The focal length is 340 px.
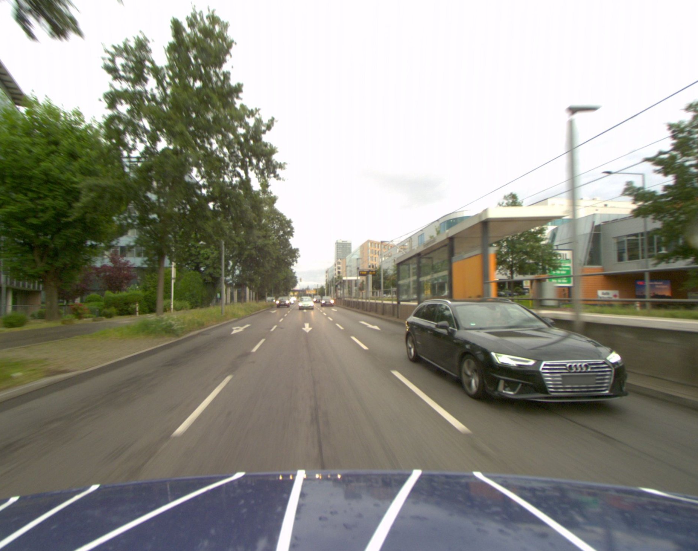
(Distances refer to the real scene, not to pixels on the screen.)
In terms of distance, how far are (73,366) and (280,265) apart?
39.4 metres

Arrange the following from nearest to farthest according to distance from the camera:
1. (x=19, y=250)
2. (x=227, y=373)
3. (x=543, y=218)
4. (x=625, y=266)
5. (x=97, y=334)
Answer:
(x=227, y=373), (x=543, y=218), (x=97, y=334), (x=19, y=250), (x=625, y=266)

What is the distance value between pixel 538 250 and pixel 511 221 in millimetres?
36003

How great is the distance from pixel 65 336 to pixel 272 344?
8.33m

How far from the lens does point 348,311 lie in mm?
31666

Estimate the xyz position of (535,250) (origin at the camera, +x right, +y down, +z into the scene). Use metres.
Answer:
(20.74, -2.62, 43.01)

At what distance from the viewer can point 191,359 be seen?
889 centimetres

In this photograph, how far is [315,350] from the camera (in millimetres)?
10319

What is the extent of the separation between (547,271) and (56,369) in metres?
49.5

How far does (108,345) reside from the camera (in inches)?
412

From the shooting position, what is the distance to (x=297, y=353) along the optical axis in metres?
9.87

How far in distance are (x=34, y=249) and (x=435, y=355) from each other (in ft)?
73.5

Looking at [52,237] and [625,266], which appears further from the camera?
[625,266]

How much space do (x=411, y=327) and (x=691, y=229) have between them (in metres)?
28.6

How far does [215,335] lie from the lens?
46.8ft

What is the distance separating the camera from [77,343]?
34.1ft

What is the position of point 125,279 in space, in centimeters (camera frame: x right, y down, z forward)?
(-2820, 49, 3959)

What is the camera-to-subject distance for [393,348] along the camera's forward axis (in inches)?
368

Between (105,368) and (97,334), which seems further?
(97,334)

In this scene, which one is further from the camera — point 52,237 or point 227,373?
point 52,237

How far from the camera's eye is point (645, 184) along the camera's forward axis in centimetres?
3029

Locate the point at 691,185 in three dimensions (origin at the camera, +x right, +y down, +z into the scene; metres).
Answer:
(21.37, -5.55, 25.70)

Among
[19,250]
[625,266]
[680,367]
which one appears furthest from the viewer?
[625,266]
